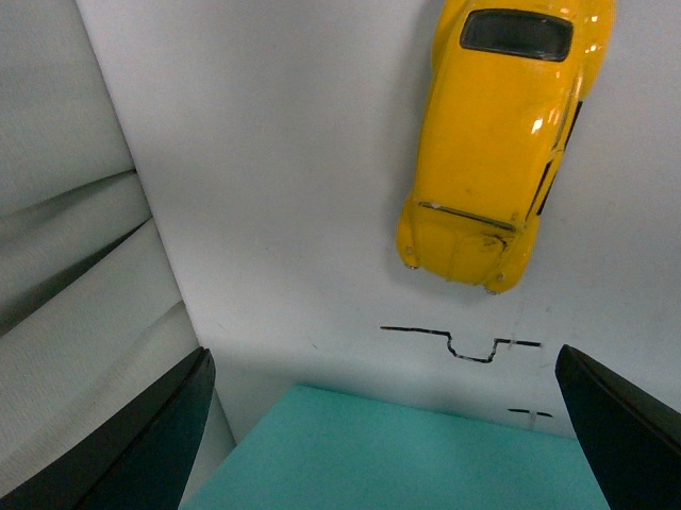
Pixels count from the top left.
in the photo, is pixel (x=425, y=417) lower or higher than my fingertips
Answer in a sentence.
Pixel (x=425, y=417) is lower in the photo.
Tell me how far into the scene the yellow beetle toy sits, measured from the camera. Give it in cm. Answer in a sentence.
Measured from the camera, the yellow beetle toy is 11.0cm away.
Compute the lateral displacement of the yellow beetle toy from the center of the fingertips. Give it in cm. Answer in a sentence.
Measured left/right from the fingertips, the yellow beetle toy sits 3.3cm right.
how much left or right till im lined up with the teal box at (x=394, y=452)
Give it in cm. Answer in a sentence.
The lateral move that lines the hand up with the teal box is 1.6cm right.
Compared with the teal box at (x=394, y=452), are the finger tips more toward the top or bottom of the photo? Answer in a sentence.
The finger tips are closer to the top edge than the teal box at (x=394, y=452).
